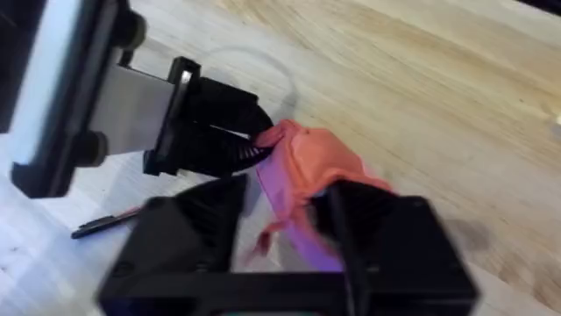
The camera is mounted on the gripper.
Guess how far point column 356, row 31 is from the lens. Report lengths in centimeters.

roughly 42 cm

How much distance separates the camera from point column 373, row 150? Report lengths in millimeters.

roughly 382 mm

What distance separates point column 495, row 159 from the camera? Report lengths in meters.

roughly 0.36 m

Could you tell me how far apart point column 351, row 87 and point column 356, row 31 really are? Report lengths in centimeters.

roughly 8 cm

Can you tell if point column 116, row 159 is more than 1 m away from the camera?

no

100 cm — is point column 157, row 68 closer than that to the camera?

yes

